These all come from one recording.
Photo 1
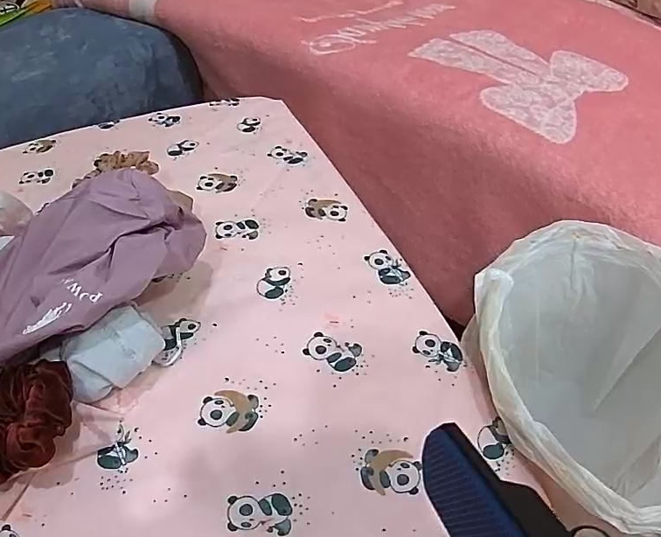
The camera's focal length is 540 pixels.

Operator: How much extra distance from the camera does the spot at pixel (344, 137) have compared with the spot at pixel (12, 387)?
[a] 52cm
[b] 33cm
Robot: b
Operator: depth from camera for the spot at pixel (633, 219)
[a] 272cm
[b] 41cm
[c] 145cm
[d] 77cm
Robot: b
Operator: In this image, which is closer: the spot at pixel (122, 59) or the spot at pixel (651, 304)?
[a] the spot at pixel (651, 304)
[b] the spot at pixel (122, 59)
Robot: a
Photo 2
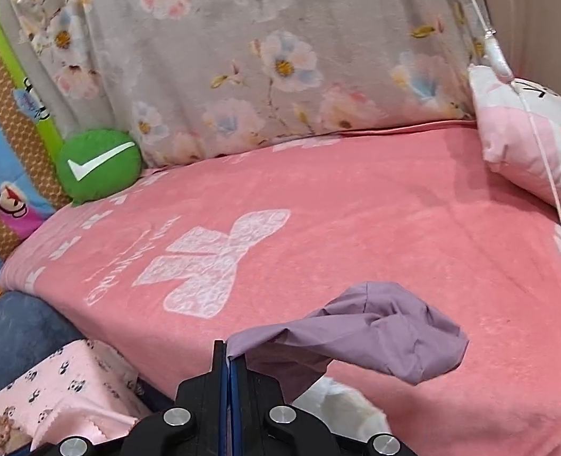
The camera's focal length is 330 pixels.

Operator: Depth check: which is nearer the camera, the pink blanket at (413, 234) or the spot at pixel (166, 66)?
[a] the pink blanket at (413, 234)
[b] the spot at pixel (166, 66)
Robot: a
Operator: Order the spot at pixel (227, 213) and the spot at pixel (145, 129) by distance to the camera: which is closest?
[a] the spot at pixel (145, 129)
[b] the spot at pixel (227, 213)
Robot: b
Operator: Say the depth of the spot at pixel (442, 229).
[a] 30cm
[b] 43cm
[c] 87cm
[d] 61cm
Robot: b
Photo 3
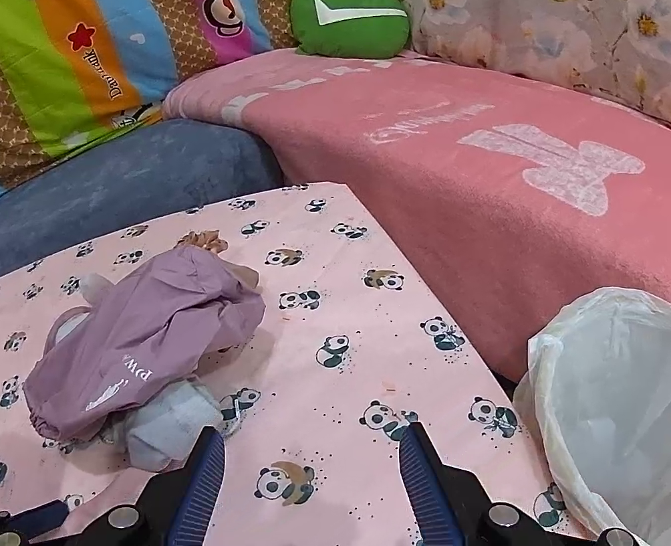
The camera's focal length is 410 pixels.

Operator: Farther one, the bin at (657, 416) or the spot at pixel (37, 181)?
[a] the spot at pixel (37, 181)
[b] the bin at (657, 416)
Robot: a
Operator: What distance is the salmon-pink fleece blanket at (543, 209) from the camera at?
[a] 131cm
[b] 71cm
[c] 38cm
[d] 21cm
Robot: c
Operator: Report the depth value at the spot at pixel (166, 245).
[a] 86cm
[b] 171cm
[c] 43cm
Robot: c
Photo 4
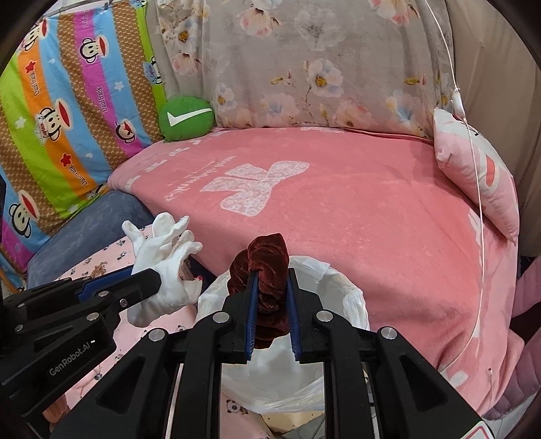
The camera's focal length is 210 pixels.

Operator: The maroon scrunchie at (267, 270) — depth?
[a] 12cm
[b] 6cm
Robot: a
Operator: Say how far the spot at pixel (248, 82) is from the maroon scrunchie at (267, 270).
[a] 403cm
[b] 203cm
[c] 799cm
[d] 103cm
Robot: d
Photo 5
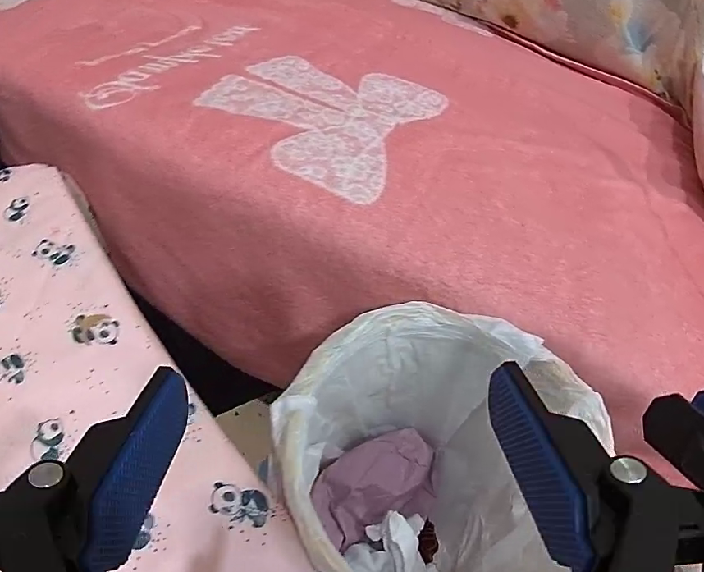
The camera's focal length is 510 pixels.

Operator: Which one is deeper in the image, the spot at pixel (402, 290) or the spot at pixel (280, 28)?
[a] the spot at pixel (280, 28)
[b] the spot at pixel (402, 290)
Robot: a
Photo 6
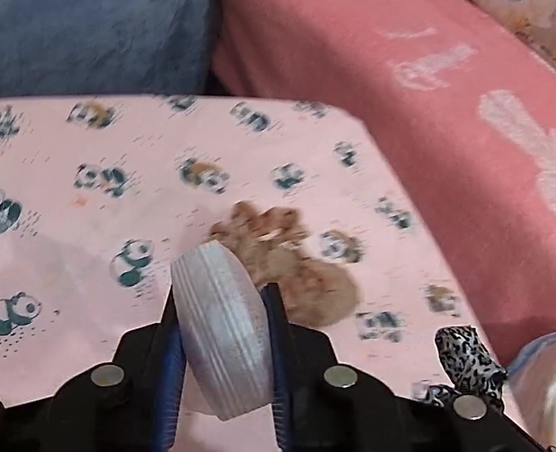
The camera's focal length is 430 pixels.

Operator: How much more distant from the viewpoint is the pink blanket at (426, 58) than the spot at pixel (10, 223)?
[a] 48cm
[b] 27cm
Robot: b
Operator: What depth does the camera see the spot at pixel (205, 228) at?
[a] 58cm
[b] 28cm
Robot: b
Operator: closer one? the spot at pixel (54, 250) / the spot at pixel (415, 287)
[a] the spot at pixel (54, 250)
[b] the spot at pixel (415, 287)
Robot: a
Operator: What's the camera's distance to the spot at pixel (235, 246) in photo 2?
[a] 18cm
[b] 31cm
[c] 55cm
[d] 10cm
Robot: c
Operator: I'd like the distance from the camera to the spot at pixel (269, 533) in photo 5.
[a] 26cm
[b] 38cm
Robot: a
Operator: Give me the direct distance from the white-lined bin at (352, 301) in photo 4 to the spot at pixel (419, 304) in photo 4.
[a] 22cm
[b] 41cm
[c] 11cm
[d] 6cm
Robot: c
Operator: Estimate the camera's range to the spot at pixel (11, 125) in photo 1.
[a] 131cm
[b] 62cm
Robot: b
